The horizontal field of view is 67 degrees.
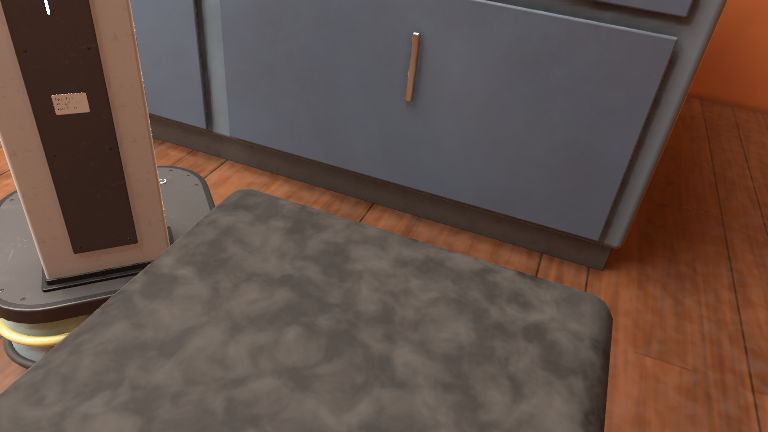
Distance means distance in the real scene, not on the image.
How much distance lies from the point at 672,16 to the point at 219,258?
40.77 inches

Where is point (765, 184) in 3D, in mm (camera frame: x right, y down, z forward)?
(1382, -114, 2087)

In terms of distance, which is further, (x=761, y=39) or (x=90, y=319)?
(x=761, y=39)

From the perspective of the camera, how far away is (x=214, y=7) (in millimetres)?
1581

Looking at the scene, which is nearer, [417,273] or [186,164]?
[417,273]

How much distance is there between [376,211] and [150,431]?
1.223 meters

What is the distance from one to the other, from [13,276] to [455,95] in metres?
1.020

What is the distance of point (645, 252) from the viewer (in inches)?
66.49

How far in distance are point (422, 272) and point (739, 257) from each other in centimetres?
137.7

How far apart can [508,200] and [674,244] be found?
591mm

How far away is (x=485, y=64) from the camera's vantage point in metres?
1.365

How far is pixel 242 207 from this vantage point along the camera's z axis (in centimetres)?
85.0

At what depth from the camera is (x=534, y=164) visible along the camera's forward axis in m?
1.454

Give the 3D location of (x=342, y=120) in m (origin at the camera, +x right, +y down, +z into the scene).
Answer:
(-0.115, -0.264, 1.594)

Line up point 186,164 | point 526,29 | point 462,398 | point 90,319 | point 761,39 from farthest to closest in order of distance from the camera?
point 761,39, point 186,164, point 526,29, point 90,319, point 462,398

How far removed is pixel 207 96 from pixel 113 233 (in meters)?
0.839

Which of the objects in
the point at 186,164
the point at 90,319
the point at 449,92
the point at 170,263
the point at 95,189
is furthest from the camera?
the point at 186,164

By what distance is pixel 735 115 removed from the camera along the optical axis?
257.9 centimetres

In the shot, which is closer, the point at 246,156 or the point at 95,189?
the point at 95,189

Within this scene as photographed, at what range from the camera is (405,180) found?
162.3cm

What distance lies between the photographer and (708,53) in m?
2.584

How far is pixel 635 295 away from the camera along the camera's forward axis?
5.021 feet

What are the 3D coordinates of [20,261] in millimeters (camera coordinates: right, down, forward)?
(-680, 85, 1078)
